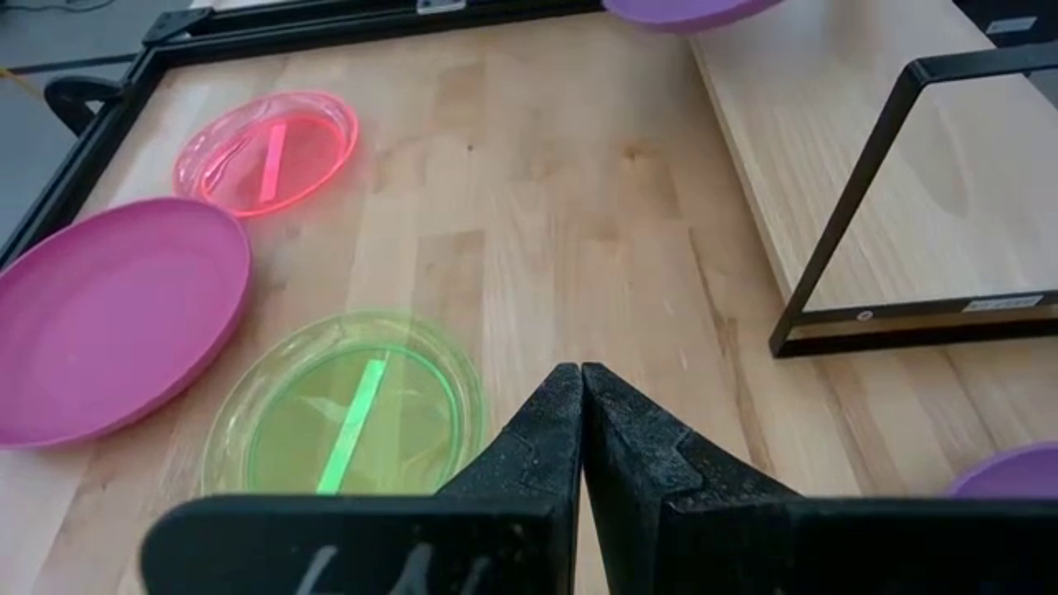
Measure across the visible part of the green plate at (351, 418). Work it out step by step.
Real span ≈ 16.0 cm
Edges: (225, 403), (483, 403)
Span in the image = 483 − 225 = 258 px
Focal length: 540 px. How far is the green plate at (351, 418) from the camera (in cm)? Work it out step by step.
Depth = focal length × real span / span in the image = 540 × 16.0 / 258 = 33.5 cm
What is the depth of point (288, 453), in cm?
30.0
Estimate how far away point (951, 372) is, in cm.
28.6
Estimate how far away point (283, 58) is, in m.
0.557
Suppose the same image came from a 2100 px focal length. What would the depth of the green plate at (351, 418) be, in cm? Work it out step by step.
Depth = focal length × real span / span in the image = 2100 × 16.0 / 258 = 130.2 cm
